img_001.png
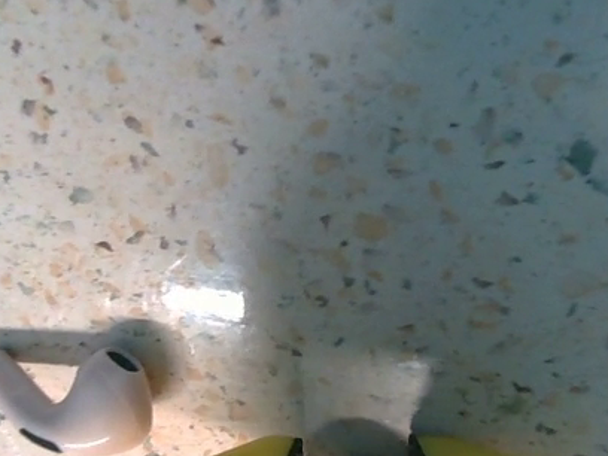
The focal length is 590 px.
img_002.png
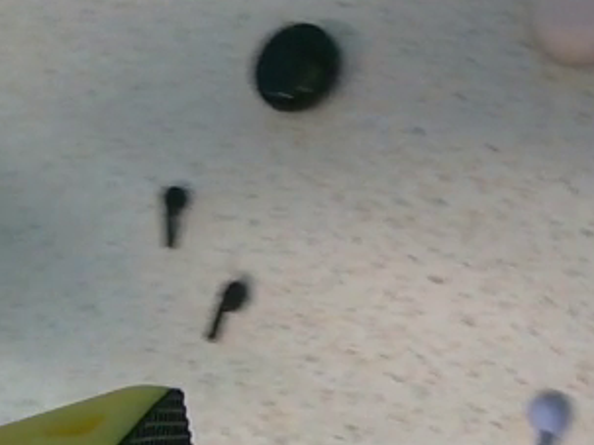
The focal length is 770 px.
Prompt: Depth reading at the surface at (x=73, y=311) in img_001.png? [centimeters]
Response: Roughly 10 cm.

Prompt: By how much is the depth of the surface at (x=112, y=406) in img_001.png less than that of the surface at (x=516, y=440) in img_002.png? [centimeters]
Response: 23 cm.

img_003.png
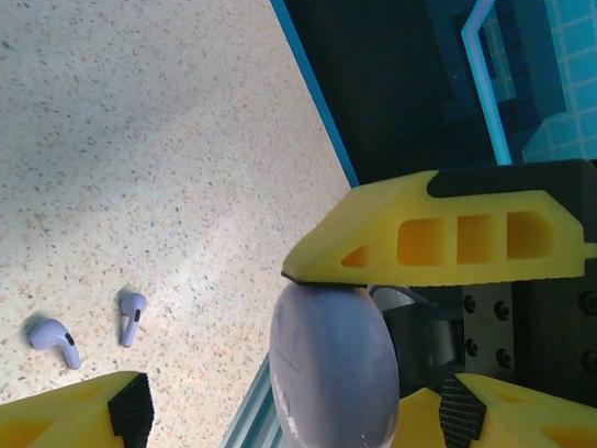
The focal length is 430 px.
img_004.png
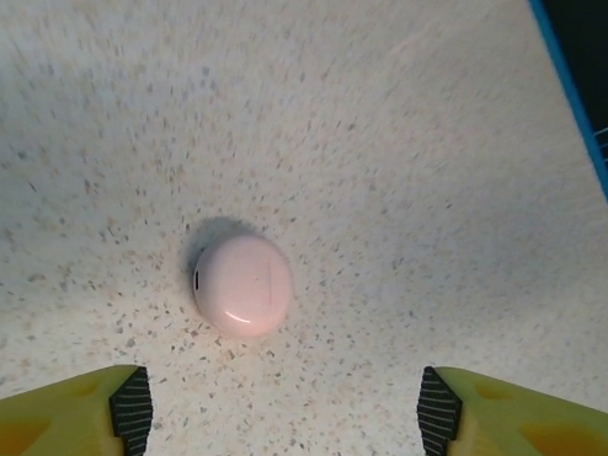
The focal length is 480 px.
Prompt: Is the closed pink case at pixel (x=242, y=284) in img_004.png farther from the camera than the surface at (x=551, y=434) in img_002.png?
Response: Nope.

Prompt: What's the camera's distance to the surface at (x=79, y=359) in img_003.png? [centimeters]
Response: Roughly 22 cm.

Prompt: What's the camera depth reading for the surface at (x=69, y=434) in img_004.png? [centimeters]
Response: Roughly 7 cm.

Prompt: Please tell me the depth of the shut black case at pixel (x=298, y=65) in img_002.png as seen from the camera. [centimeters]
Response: Roughly 39 cm.

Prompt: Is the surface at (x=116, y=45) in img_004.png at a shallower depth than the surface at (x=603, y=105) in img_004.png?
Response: Yep.

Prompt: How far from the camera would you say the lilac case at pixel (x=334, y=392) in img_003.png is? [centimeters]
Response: Roughly 9 cm.

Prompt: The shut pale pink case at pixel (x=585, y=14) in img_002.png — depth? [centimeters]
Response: Roughly 33 cm.

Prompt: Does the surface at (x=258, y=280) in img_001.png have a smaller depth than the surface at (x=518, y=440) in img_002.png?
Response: Yep.

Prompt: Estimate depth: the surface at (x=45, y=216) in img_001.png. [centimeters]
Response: Roughly 9 cm.

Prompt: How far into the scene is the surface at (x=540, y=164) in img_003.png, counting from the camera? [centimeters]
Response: Roughly 9 cm.

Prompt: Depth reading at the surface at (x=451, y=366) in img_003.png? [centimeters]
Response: Roughly 37 cm.

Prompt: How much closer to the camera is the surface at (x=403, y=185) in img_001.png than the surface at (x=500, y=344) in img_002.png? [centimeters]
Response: 25 cm.

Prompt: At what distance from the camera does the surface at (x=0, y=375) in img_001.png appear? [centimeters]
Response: Roughly 10 cm.

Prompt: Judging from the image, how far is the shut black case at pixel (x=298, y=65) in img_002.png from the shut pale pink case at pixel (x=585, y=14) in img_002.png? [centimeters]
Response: Roughly 15 cm.

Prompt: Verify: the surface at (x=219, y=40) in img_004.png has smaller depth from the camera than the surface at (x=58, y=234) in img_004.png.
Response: Nope.

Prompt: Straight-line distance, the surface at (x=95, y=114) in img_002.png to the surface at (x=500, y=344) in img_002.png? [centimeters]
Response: Roughly 28 cm.

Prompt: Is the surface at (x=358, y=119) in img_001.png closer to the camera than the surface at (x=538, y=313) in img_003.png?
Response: Yep.

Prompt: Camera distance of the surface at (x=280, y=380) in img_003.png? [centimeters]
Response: Roughly 10 cm.

